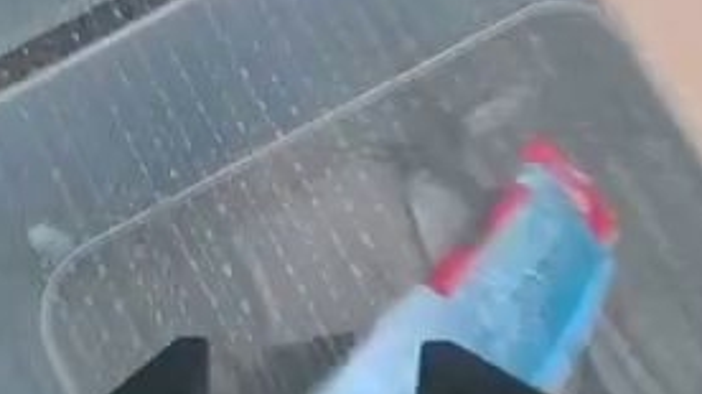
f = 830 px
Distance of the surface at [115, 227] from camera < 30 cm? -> yep
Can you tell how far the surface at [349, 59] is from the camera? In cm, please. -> roughly 23.3 cm
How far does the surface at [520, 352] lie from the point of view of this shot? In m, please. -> roughly 0.184 m
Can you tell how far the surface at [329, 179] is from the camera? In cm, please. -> roughly 22.5 cm
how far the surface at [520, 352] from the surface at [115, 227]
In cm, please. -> roughly 10.9 cm
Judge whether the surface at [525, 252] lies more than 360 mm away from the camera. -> nope
